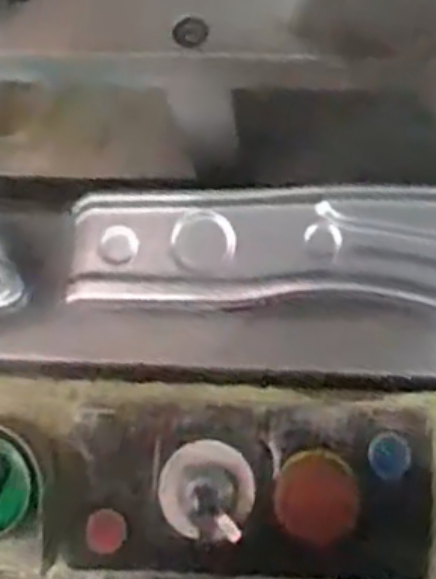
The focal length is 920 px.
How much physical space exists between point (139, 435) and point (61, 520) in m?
0.08

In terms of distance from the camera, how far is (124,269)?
644 mm

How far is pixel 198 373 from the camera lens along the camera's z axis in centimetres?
69.4

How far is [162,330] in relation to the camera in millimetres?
690

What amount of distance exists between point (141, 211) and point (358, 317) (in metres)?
0.18

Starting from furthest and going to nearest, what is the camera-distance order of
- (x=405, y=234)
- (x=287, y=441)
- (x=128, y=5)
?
(x=287, y=441) → (x=405, y=234) → (x=128, y=5)

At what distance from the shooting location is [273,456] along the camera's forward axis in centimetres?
68.5

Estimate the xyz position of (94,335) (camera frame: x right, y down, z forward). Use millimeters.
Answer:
(-89, 32, 688)

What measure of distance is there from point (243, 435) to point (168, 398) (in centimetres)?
6.1

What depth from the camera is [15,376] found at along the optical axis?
0.70m

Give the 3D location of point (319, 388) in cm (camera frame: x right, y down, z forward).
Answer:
(7.5, 7.1, 68.7)

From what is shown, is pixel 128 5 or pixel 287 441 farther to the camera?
pixel 287 441

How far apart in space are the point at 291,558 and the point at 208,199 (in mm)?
255

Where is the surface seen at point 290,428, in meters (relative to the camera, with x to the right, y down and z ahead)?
(0.053, 0.100, 0.688)

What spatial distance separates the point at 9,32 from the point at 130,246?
0.18 meters

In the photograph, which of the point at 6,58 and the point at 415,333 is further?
the point at 415,333

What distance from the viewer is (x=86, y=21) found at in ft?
1.70

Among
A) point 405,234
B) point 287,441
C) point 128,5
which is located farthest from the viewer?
point 287,441

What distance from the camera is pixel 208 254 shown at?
2.081 ft

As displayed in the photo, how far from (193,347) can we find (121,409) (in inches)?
2.69

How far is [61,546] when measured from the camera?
2.304 feet

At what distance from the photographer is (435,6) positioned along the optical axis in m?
0.47
